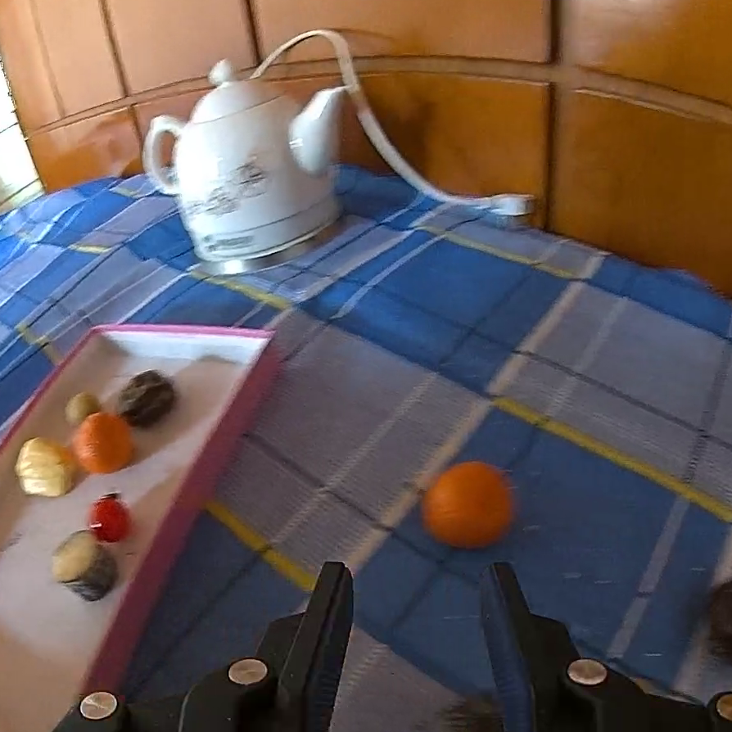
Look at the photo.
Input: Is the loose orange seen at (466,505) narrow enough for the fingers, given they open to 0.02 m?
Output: no
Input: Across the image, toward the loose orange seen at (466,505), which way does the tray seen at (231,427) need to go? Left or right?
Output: right
